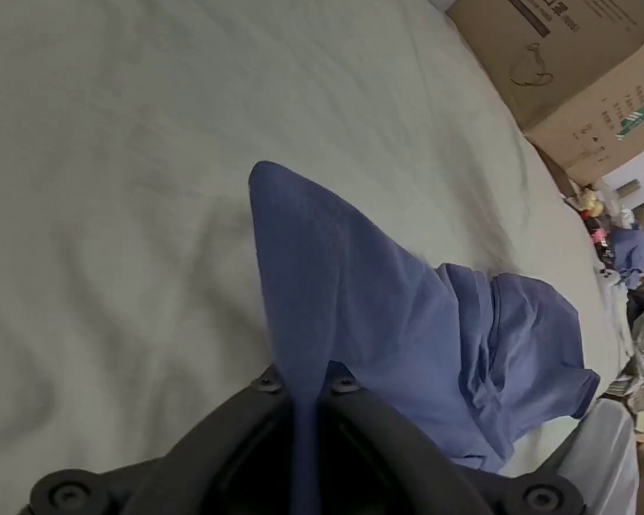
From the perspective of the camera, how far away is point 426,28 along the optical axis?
60.0 centimetres

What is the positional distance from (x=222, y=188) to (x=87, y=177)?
82 mm

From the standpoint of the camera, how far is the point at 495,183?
0.43 metres

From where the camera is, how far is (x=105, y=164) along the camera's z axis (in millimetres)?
157

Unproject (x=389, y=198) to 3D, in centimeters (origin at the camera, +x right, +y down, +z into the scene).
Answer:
(5.9, -5.1, 27.9)

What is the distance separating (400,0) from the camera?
60.0 centimetres

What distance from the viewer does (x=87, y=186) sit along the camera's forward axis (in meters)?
0.15

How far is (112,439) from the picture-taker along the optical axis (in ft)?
0.39

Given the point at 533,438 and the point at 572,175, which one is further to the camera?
the point at 572,175

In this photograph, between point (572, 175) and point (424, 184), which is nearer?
point (424, 184)

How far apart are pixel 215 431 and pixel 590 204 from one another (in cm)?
120.8

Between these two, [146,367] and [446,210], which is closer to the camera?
[146,367]

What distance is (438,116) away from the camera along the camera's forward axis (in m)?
0.41

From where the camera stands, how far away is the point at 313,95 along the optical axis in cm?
27.6

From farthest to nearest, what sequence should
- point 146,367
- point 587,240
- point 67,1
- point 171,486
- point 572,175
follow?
point 572,175 > point 587,240 > point 67,1 > point 146,367 > point 171,486

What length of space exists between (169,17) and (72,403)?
0.30 meters

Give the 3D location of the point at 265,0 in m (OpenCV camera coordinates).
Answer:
(-0.064, -0.297, 0.300)

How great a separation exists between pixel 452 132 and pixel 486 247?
17.5 centimetres

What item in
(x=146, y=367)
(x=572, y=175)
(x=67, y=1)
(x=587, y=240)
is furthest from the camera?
(x=572, y=175)

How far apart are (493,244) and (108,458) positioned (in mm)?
406

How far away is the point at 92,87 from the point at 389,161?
25.8 cm

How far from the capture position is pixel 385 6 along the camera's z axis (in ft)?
1.69

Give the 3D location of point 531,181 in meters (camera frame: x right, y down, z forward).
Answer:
(0.408, -0.137, 0.546)
